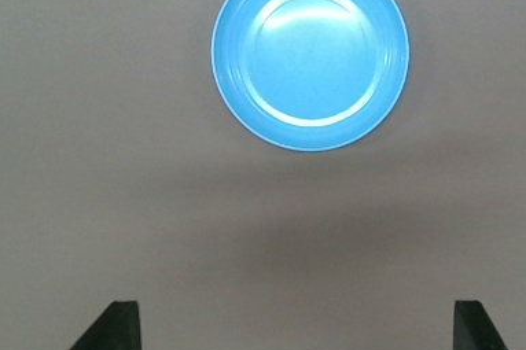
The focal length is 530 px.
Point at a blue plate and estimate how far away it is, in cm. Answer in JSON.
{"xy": [311, 51], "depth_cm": 54.8}
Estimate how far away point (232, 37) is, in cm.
53.8
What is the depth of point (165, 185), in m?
0.571
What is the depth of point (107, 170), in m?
0.568
